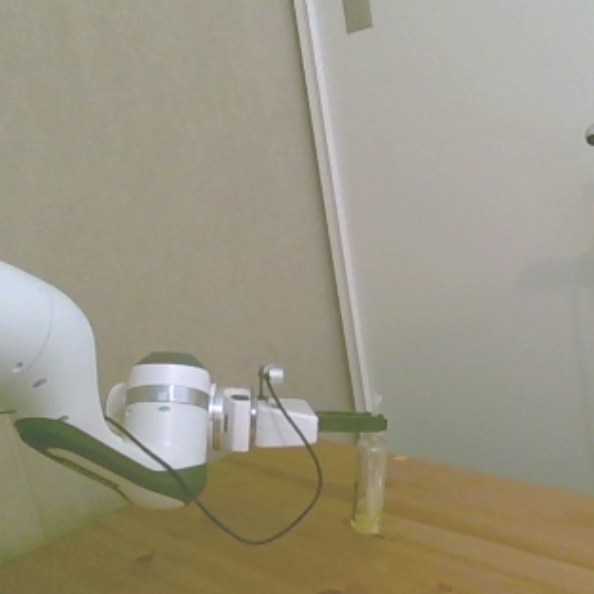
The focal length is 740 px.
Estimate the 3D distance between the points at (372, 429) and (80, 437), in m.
0.403
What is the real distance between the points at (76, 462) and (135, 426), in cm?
10.7
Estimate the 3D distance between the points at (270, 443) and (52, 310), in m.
0.322
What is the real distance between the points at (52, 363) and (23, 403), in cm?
4.6
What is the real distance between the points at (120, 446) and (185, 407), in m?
0.107
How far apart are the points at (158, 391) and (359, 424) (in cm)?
27.4
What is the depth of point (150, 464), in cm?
78.5
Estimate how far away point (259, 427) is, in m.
0.899
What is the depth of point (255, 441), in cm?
90.4
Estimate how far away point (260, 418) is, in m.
0.898
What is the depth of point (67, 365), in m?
0.668
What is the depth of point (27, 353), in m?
0.631
